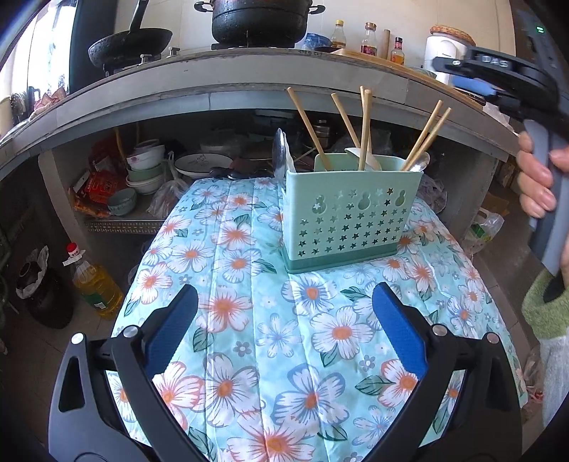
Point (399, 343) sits 0.076 m from the camera.
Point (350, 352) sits 0.195 m from the camera.
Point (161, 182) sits 0.652 m from the camera.
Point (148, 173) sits 0.620 m from the camera.
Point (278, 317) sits 0.232 m from the camera.
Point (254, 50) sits 0.270 m from the camera.
